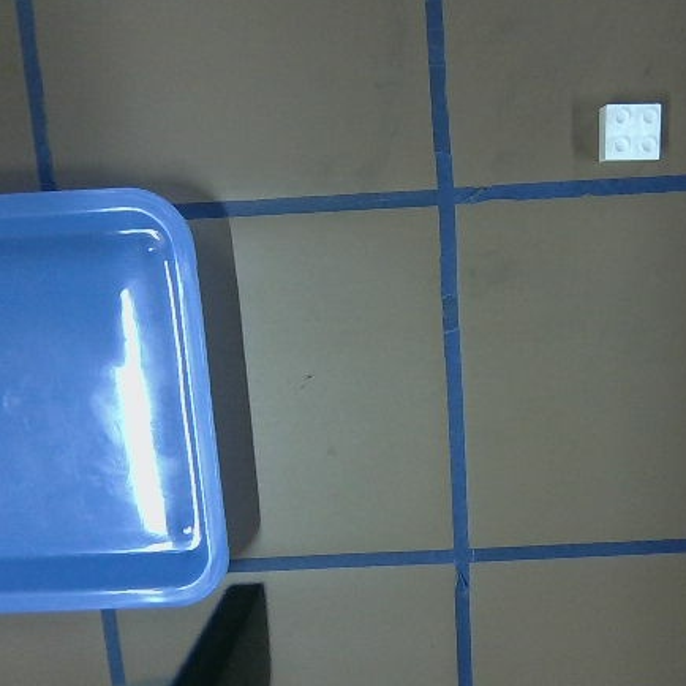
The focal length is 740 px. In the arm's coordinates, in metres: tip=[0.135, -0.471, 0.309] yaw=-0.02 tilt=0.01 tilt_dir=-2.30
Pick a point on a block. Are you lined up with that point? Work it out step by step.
Block: pixel (629, 125)
Spot straight below the gripper: (453, 365)
Gap right in the image ≈ 0.103 m
Gap up in the image ≈ 0.143 m
Image right, in the arm's axes = (cos(yaw), sin(yaw)) = (cos(-0.02), sin(-0.02)) = (1.000, -0.020)
Image up, in the arm's axes = (-sin(yaw), cos(yaw)) = (0.020, 1.000)
Move = gap right × image right + gap up × image up = 0.103 × (1.000, -0.020) + 0.143 × (0.020, 1.000) = (0.106, 0.141) m
Target = tip + move = (0.135, -0.471) + (0.106, 0.141) = (0.241, -0.330) m
Length of the move = √(0.106² + 0.141²) = 0.176 m
Lined up (within 0.02 m)? 0.176 ≥ 0.02, so no
